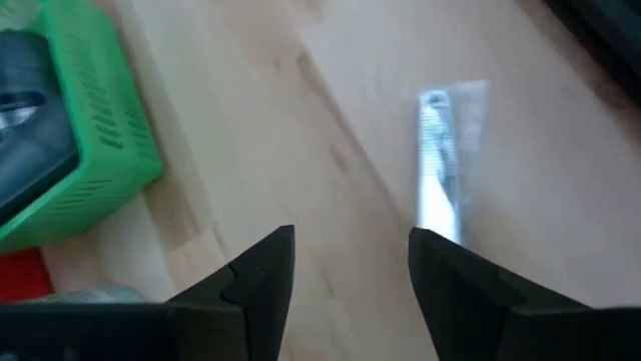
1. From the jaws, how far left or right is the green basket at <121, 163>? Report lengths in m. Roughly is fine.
0.11 m to the left
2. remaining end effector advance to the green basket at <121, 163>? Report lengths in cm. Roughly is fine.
roughly 6 cm
